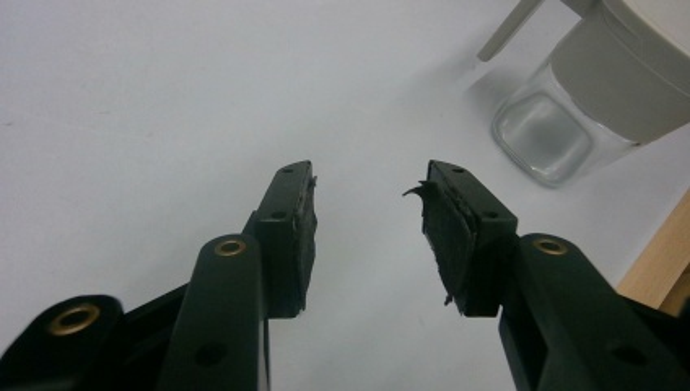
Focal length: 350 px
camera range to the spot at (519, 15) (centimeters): 21.2
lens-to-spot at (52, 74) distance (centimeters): 22.6
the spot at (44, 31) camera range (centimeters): 23.6
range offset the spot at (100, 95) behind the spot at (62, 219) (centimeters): 3.0
